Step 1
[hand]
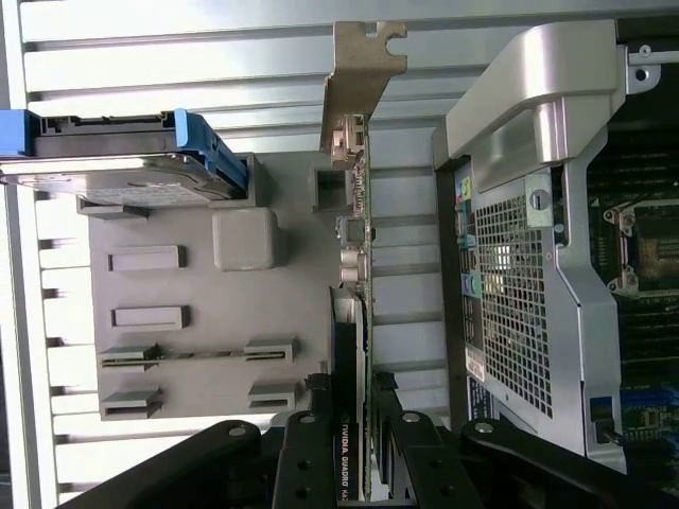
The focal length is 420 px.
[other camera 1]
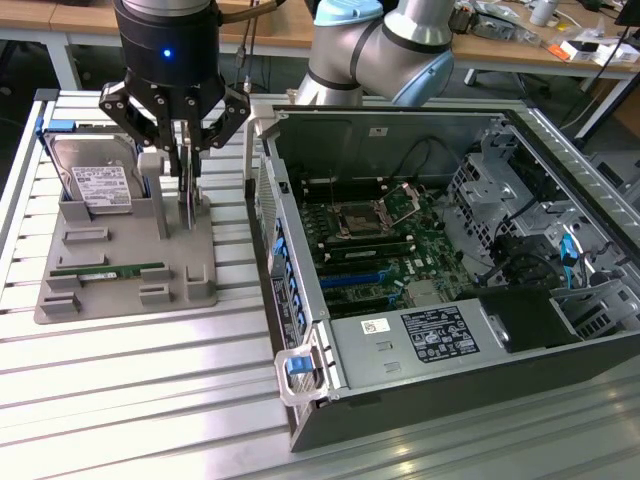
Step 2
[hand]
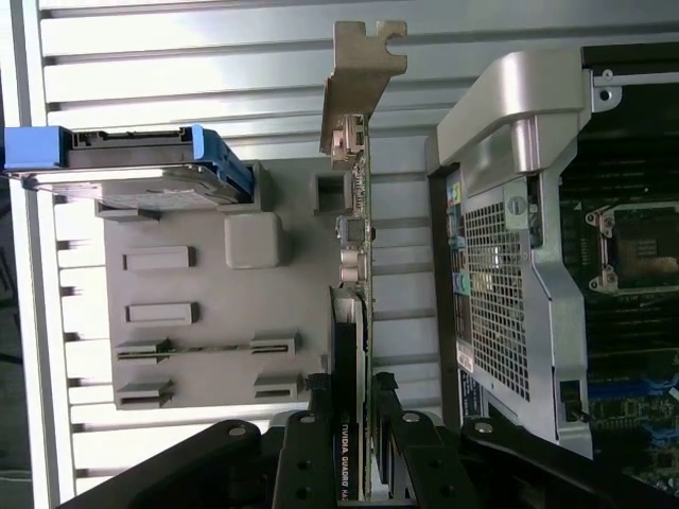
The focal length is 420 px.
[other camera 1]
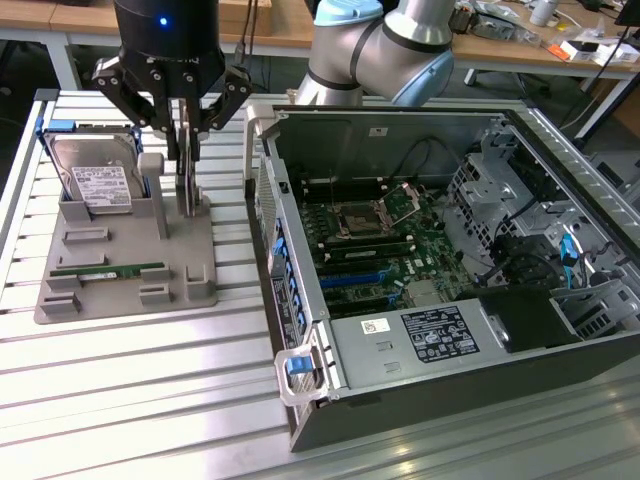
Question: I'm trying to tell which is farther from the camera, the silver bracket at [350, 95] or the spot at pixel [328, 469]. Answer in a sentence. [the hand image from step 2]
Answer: That would be the silver bracket at [350, 95].

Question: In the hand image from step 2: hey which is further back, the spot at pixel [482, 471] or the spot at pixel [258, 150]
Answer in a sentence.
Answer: The spot at pixel [258, 150] is farther.

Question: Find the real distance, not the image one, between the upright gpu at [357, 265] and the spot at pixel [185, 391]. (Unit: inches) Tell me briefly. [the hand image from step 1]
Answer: Close to 10 inches.

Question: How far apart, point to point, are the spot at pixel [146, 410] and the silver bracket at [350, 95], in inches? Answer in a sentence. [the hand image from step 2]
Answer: The distance is about 13 inches.

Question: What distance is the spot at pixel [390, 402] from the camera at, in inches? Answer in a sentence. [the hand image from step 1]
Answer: I'd estimate 5 inches.

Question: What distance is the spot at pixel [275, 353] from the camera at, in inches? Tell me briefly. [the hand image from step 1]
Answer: About 12 inches from the camera.

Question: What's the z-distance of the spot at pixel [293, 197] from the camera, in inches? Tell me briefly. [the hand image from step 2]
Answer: Around 14 inches.

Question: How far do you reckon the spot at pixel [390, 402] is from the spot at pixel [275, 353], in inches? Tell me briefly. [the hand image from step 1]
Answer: About 8 inches.

